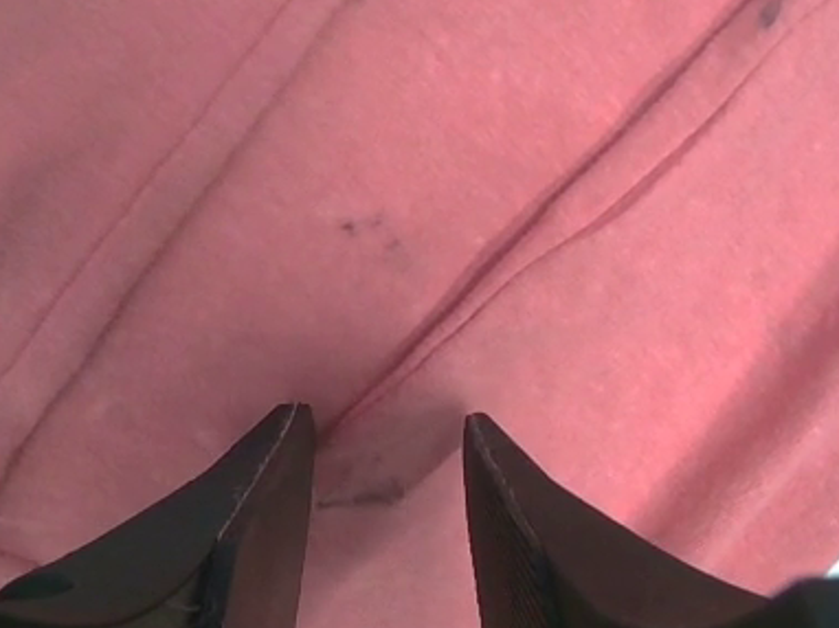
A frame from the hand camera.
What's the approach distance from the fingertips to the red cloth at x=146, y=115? That'd be 2.3 centimetres.
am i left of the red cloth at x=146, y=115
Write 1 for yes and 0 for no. 0
